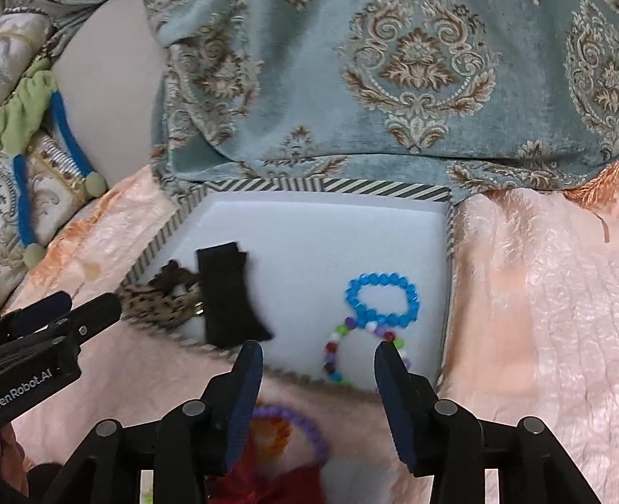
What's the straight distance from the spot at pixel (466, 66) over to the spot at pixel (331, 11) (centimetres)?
19.8 centimetres

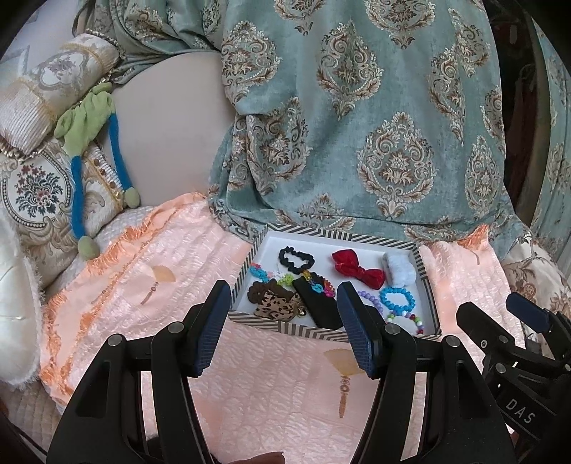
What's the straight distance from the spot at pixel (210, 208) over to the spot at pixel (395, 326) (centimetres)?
50.5 centimetres

